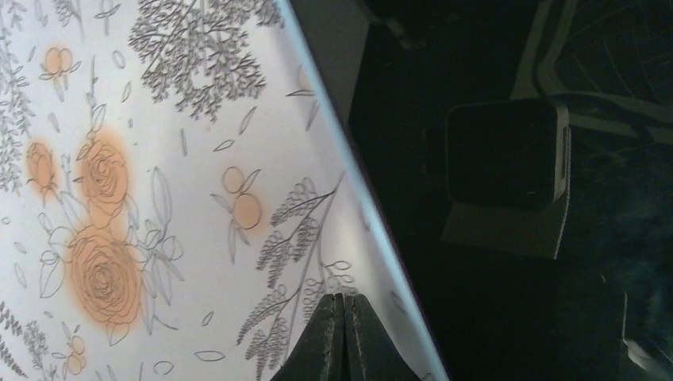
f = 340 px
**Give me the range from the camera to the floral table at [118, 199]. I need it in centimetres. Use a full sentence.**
The distance from the camera to the floral table at [118, 199] is 13.0 cm.

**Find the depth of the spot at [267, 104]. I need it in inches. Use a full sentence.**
The spot at [267, 104] appears at a camera distance of 4.0 in.

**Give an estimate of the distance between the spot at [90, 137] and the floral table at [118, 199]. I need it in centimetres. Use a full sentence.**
The estimated distance from the floral table at [118, 199] to the spot at [90, 137] is 2.8 cm.

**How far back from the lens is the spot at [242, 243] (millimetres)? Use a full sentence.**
Relative to the camera, the spot at [242, 243] sits at a depth of 111 mm.

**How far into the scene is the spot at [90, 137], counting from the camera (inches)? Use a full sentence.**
The distance between the lens and the spot at [90, 137] is 5.2 in.

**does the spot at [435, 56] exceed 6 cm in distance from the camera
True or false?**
True.

